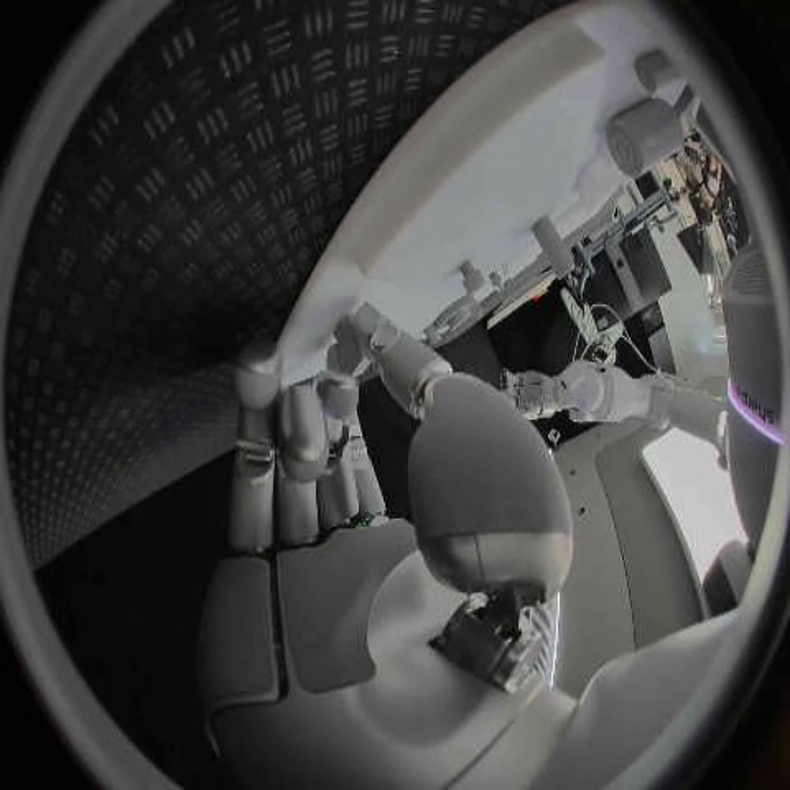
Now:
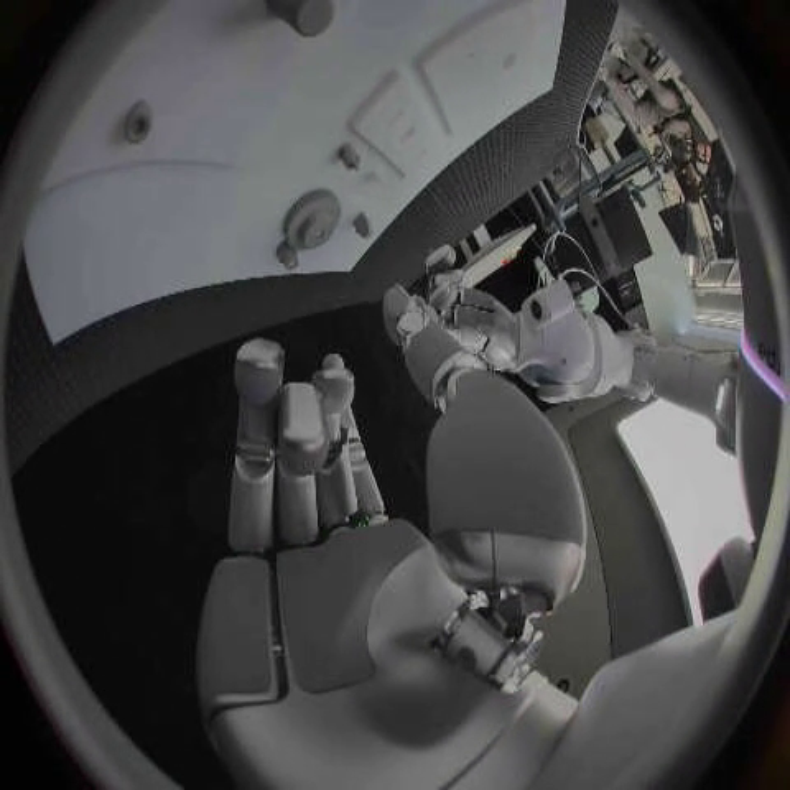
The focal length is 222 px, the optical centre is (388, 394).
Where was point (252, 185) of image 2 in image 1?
[445, 300]
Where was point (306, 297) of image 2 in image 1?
hidden
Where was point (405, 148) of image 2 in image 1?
[519, 268]
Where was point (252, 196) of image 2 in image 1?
[439, 305]
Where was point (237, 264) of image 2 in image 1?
hidden
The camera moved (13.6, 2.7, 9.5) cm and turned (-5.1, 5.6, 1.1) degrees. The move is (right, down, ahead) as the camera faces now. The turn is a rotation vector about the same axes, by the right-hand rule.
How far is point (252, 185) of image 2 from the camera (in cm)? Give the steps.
In image 1: (445, 300)
Lens distortion: too large to triangulate
Estimated depth ≈ 11.8 cm
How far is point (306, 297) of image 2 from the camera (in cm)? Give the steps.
In image 1: hidden, so can't triangulate
Estimated depth ≈ 35.1 cm
